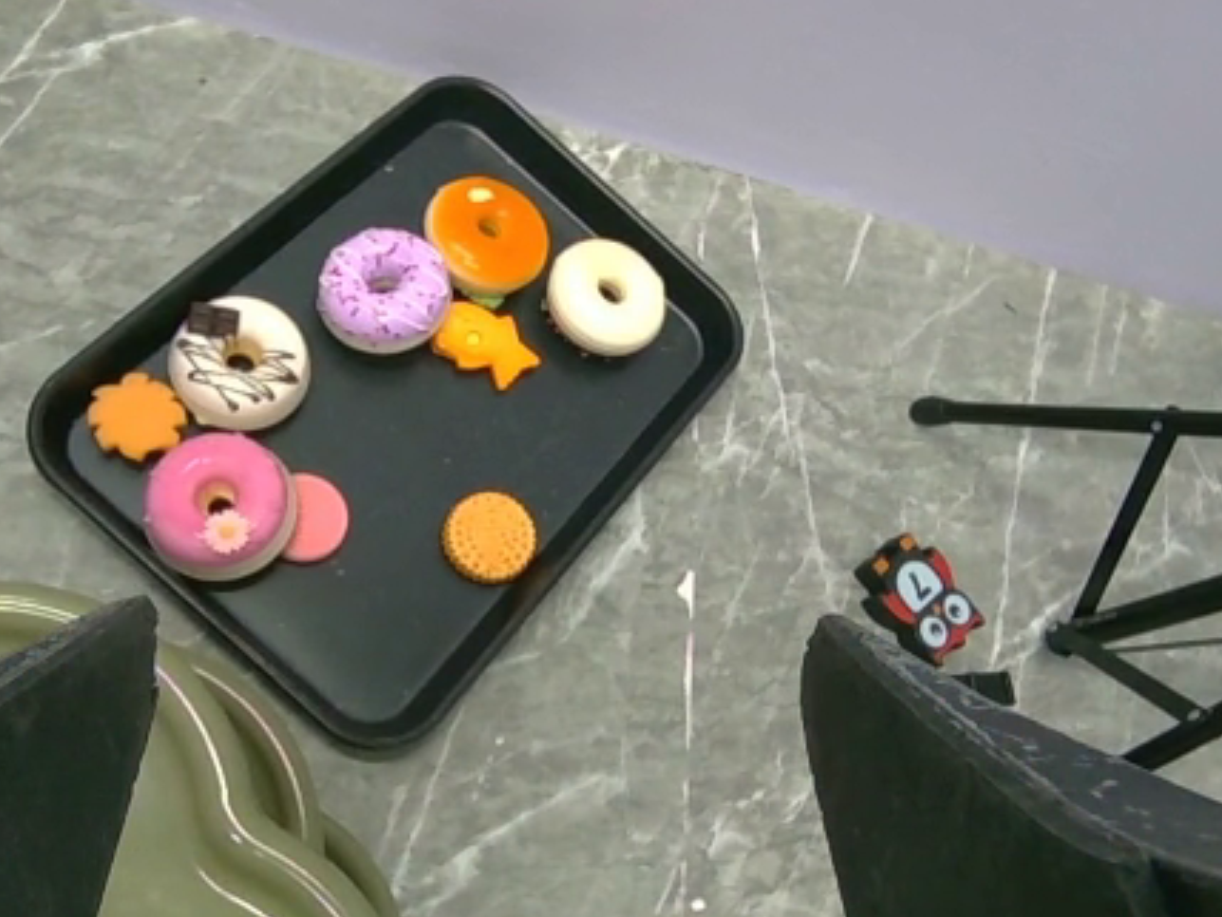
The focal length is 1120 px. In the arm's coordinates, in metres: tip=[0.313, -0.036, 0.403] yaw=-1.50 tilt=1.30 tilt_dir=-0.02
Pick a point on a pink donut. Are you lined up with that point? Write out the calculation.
Pink donut: at (217, 494)
Going straight down, the gripper lands at: (223, 865)
Offset right in the picture ≈ -0.024 m
Offset up in the picture ≈ 0.161 m
Picture right, in the arm's axes = (cos(yaw), sin(yaw)) = (cos(-1.50), sin(-1.50)) = (0.071, -0.997)
Picture up, in the arm's axes = (-sin(yaw), cos(yaw)) = (0.997, 0.071)
Move = offset right * picture right + offset up * picture up = -0.024 * (0.071, -0.997) + 0.161 * (0.997, 0.071) = (0.159, 0.035) m
Target = tip + move = (0.313, -0.036) + (0.159, 0.035) = (0.472, -0.001) m
Distance to move = sqrt(0.159^2 + 0.035^2) = 0.163 m
Lined up (within 0.02 m)? 0.163 >= 0.02, so no
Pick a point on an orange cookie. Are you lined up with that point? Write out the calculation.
Orange cookie: at (488, 533)
Going straight down, the gripper lands at: (223, 865)
Offset right in the picture ≈ 0.111 m
Offset up in the picture ≈ 0.166 m
Picture right, in the arm's axes = (cos(yaw), sin(yaw)) = (cos(-1.50), sin(-1.50)) = (0.071, -0.997)
Picture up, in the arm's axes = (-sin(yaw), cos(yaw)) = (0.997, 0.071)
Move = offset right * picture right + offset up * picture up = 0.111 * (0.071, -0.997) + 0.166 * (0.997, 0.071) = (0.173, -0.099) m
Target = tip + move = (0.313, -0.036) + (0.173, -0.099) = (0.486, -0.135) m
Distance to move = sqrt(0.173^2 + (-0.099)^2) = 0.199 m
Lined up (within 0.02 m)? 0.199 >= 0.02, so no
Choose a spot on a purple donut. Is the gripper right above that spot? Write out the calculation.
Purple donut: at (383, 300)
Going straight down, the gripper lands at: (223, 865)
Offset right in the picture ≈ 0.043 m
Offset up in the picture ≈ 0.274 m
Picture right, in the arm's axes = (cos(yaw), sin(yaw)) = (cos(-1.50), sin(-1.50)) = (0.071, -0.997)
Picture up, in the arm's axes = (-sin(yaw), cos(yaw)) = (0.997, 0.071)
Move = offset right * picture right + offset up * picture up = 0.043 * (0.071, -0.997) + 0.274 * (0.997, 0.071) = (0.276, -0.023) m
Target = tip + move = (0.313, -0.036) + (0.276, -0.023) = (0.589, -0.059) m
Distance to move = sqrt(0.276^2 + (-0.023)^2) = 0.277 m
Lined up (within 0.02 m)? 0.277 >= 0.02, so no
